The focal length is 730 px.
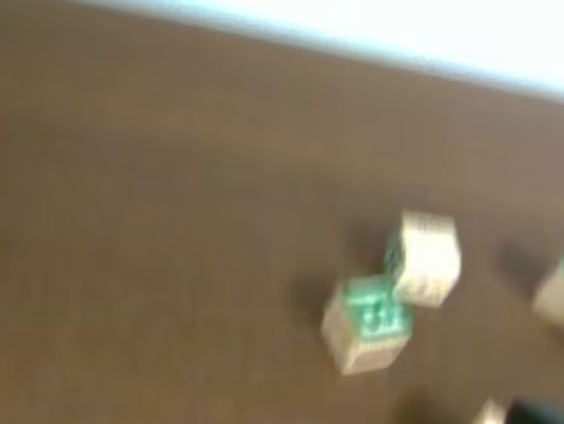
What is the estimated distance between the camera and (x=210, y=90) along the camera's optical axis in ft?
1.733

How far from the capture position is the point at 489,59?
0.611 meters

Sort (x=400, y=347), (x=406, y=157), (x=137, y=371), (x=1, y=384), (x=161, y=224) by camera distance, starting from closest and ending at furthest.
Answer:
(x=1, y=384)
(x=137, y=371)
(x=400, y=347)
(x=161, y=224)
(x=406, y=157)

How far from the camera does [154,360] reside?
370 mm

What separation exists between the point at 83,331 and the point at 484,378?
0.218 meters

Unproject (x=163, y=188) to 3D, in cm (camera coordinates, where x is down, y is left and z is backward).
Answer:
(-1.5, 7.5, -45.1)

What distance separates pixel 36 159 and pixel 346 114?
231 mm

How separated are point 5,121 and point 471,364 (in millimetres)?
320

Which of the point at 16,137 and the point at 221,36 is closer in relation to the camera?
the point at 16,137

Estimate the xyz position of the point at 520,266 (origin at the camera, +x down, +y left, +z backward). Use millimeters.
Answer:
(34, -145, -485)

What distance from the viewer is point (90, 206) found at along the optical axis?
42.6 cm

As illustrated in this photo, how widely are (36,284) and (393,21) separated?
35.6cm

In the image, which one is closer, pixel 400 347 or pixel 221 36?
pixel 400 347

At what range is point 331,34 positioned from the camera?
597 mm

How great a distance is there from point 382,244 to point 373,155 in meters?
0.081

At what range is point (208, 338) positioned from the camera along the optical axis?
387 millimetres

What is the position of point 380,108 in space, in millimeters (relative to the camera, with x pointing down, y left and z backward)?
(-78, -70, -561)

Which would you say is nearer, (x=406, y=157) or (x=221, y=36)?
(x=406, y=157)

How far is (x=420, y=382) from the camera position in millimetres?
406

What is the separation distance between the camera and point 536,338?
1.471 feet

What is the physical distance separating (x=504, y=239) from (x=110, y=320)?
0.263 metres

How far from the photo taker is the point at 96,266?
39.9 cm

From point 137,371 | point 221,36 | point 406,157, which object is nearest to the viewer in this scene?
point 137,371
